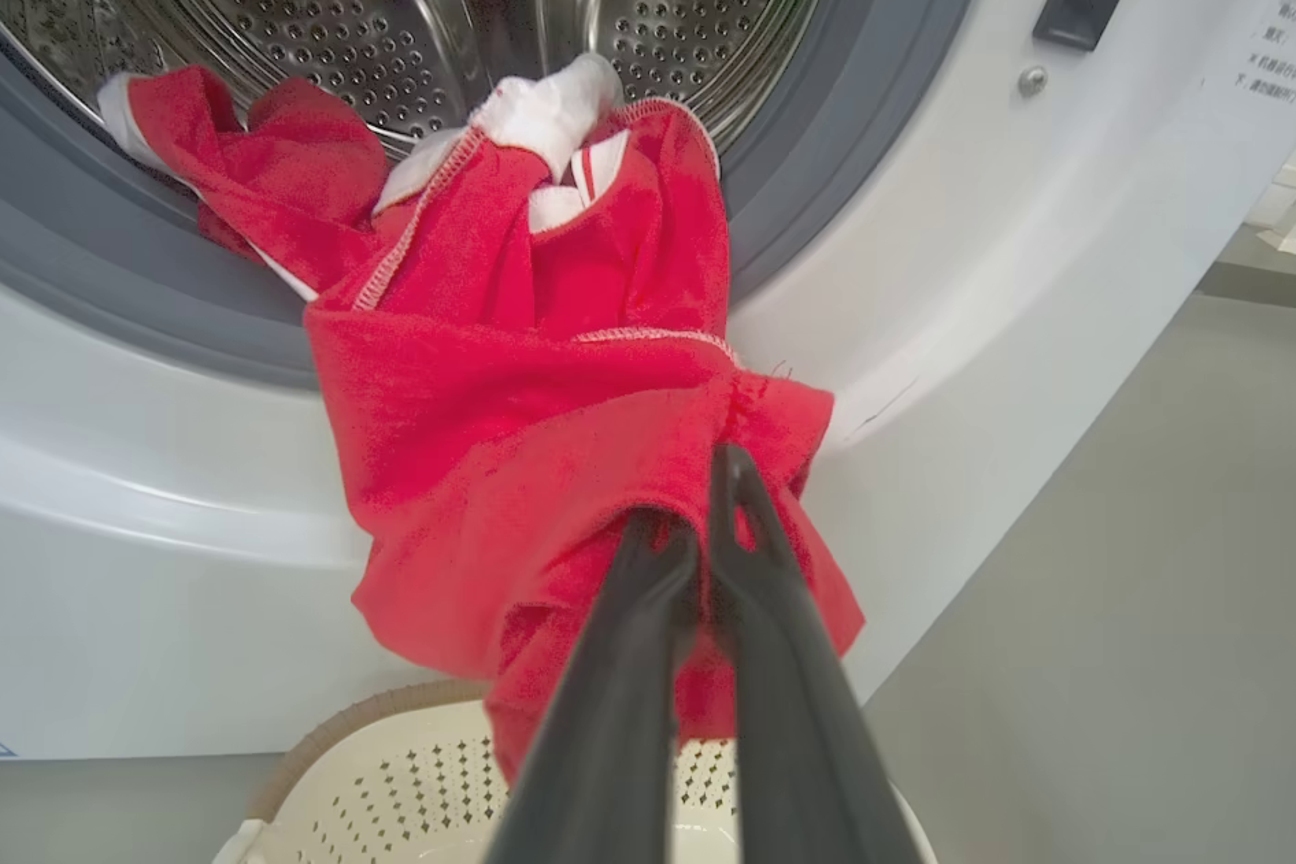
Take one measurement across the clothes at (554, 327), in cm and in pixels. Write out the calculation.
Actual size ~ 12.4 cm
Edge pixels: (335, 441), (728, 237)
Size in pixels = sqrt((728 - 335)**2 + (441 - 237)**2) = 443 px
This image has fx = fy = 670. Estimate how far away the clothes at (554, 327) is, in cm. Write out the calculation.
Depth = focal length * actual size / size in pixels = 670 * 12.4 / 443 = 18.8 cm
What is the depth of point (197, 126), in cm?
23.4
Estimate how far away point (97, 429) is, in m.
0.235
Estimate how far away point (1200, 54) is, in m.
0.188
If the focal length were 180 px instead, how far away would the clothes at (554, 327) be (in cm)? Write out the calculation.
Depth = focal length * actual size / size in pixels = 180 * 12.4 / 443 = 5.0 cm
